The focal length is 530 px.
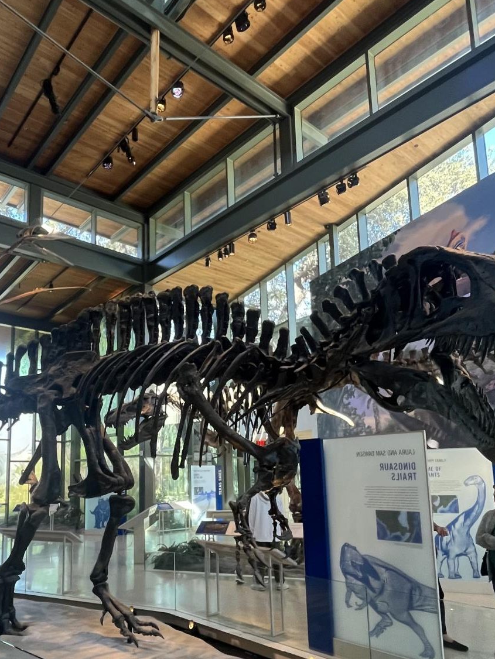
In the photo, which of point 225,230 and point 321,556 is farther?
point 225,230

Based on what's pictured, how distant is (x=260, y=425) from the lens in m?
5.06

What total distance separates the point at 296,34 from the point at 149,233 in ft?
19.4

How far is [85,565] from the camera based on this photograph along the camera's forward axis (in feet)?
25.1

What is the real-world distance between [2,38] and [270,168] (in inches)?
200

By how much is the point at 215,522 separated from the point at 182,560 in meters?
1.41

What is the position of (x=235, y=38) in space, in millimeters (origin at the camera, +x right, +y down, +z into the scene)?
(-289, -4652, 9483)

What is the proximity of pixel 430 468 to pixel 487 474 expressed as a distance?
72 centimetres

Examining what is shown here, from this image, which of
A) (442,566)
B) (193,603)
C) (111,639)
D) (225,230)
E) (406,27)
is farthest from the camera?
(225,230)

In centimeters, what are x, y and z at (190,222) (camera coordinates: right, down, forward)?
(-142, -242, 1273)

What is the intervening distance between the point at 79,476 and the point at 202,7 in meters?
10.00

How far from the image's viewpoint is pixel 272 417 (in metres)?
4.59

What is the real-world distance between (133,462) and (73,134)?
8821mm

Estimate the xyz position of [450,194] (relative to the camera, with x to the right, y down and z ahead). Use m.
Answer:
(3.25, -2.11, 9.59)

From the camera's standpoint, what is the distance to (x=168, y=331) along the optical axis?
16.7 ft

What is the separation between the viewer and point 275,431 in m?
4.53

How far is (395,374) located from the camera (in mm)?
3673

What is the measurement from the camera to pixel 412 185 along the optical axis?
34.5 feet

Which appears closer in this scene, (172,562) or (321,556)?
(321,556)

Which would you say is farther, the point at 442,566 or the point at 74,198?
the point at 74,198

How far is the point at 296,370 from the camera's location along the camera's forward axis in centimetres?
415

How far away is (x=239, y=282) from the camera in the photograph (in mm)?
13857

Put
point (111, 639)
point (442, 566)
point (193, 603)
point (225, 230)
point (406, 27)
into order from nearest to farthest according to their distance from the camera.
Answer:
point (111, 639)
point (193, 603)
point (442, 566)
point (406, 27)
point (225, 230)
